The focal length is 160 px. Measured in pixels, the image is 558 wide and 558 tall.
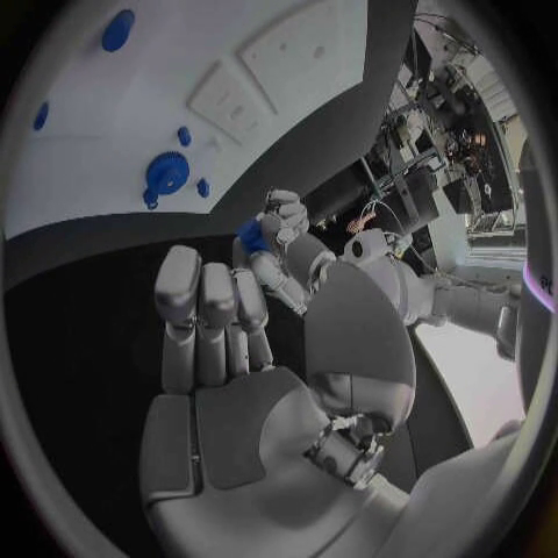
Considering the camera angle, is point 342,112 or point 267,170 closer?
point 342,112

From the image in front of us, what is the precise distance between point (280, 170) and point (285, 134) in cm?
12.2

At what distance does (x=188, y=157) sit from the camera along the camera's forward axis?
17.4 centimetres

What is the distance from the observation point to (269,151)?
268 millimetres

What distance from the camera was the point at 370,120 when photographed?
284mm

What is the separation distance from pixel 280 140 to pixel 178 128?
0.614ft

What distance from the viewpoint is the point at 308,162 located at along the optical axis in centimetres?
38.8

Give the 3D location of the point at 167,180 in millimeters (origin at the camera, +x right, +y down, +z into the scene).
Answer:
(-139, -102, 163)

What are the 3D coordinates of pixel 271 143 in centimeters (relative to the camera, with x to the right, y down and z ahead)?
(-0.5, -19.7, 24.7)

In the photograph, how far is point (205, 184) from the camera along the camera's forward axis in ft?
0.758

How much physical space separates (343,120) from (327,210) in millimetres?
1248

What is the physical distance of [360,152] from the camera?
0.472 meters

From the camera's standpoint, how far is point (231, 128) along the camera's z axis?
0.166 meters

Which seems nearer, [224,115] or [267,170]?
[224,115]

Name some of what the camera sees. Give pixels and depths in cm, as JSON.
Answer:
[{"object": "blue gear", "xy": [162, 174], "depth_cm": 15.3}]

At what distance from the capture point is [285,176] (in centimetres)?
40.6

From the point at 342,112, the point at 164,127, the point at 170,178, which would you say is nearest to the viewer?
the point at 164,127

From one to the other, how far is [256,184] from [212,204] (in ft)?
0.381
